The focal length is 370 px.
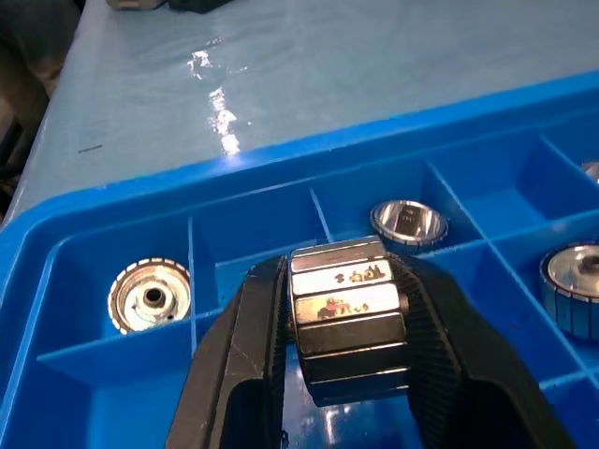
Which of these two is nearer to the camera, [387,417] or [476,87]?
[387,417]

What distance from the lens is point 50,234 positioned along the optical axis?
155 millimetres

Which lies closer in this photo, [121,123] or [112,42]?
[121,123]

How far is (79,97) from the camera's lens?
35.0 centimetres

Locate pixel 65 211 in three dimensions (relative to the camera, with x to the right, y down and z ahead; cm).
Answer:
(-9.7, -0.5, 15.5)

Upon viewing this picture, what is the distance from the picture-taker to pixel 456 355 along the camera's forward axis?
0.062m

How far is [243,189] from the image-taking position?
167 mm

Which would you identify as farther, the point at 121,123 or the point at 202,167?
the point at 121,123

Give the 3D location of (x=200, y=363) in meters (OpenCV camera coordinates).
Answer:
(-0.016, 0.024, 0.064)

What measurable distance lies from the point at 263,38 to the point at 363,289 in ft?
1.236

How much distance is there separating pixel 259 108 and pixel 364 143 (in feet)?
0.529

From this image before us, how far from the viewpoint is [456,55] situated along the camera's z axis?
330 mm

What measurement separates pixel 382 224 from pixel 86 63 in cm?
39.5

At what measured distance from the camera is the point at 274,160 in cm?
16.2

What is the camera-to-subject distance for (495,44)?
33.7cm

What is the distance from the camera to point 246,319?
0.235 feet

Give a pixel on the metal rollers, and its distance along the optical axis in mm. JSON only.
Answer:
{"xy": [348, 319], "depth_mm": 80}

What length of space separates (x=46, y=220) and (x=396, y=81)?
273 millimetres
